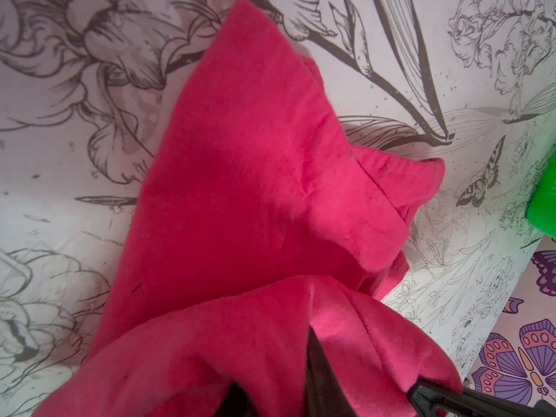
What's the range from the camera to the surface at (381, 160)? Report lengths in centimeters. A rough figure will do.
15 centimeters, roughly.
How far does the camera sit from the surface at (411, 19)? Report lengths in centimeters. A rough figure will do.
Looks like 14 centimeters.
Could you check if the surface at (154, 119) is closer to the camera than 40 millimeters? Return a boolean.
false
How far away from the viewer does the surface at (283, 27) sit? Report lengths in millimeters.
Somewhere near 113 millimeters.
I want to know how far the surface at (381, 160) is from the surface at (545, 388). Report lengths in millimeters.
Around 678 millimeters.
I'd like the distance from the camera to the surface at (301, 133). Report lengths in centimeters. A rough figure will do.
It's roughly 12 centimeters from the lens.
